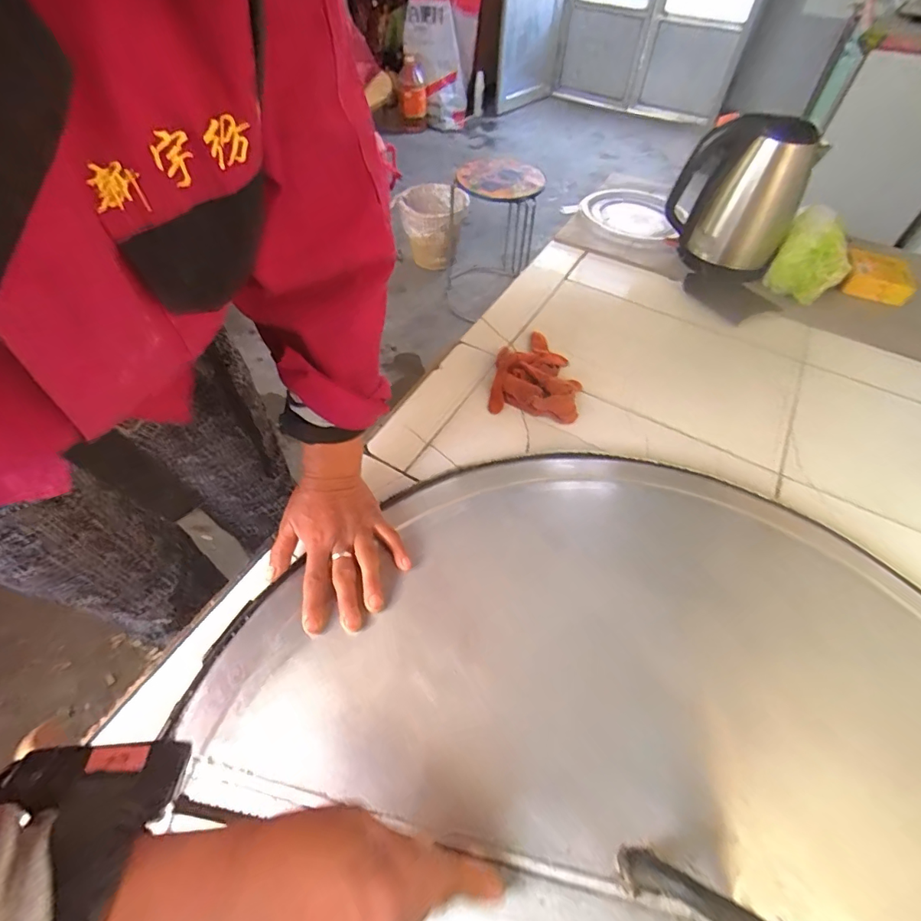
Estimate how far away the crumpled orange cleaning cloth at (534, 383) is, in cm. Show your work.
Endpoints: (490, 387), (581, 387)
Real span ~ 12.6 cm
Span in the image = 581 - 490 = 91 px
Focal length ~ 470 px
Depth = focal length * real span / span in the image = 470 * 12.6 / 91 = 65.1 cm
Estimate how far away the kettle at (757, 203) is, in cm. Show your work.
Endpoints: (778, 114), (703, 262)
Real span ~ 27.1 cm
Span in the image = sqrt((778 - 703)**2 + (262 - 114)**2) = 166 px
Depth = focal length * real span / span in the image = 470 * 27.1 / 166 = 76.7 cm
